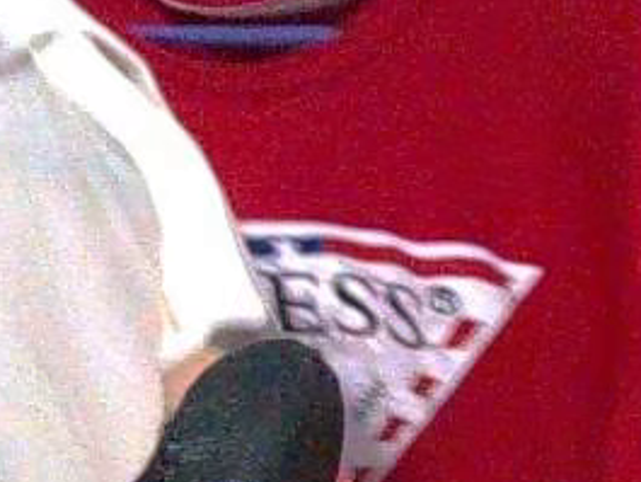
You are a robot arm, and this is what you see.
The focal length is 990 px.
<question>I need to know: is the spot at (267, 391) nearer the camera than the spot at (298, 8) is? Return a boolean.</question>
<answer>true</answer>
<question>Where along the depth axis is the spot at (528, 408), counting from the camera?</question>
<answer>~16.1 inches</answer>
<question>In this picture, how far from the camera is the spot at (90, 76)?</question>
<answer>~10.4 inches</answer>
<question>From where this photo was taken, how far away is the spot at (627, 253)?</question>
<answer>~13.4 inches</answer>
